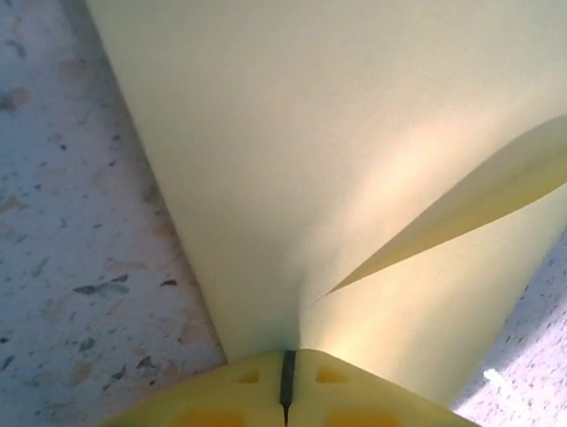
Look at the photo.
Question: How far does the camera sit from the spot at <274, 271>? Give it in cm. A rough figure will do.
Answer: 8 cm.

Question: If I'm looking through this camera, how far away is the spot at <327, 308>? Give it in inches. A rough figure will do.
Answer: 4 in.

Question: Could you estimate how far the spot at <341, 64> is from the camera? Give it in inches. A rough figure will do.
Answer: 3 in.

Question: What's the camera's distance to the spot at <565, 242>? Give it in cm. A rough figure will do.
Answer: 14 cm.

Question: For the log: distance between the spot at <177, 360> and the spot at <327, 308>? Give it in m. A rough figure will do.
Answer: 0.03 m.

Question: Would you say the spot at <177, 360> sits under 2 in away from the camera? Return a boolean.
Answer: False

